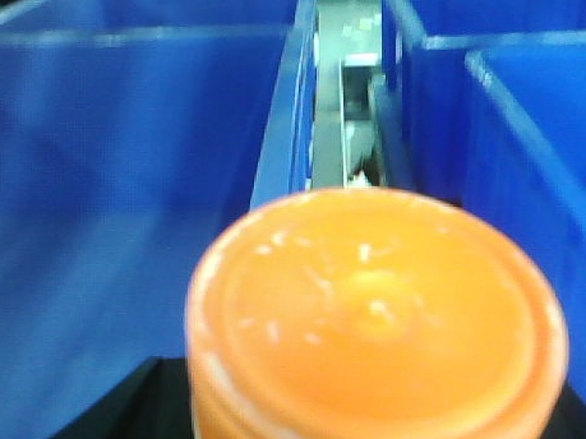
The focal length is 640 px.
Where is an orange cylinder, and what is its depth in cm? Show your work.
Pixel: (375, 346)
Edge pixels: (188, 368), (566, 368)
Span in pixels = 566 - 188 = 378 px
Actual span ≈ 4.7 cm
Depth = focal length × actual span / span in pixels = 640 × 4.7 / 378 = 8.0 cm
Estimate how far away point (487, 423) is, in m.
0.073
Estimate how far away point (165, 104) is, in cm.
54.6
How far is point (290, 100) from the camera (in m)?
0.381
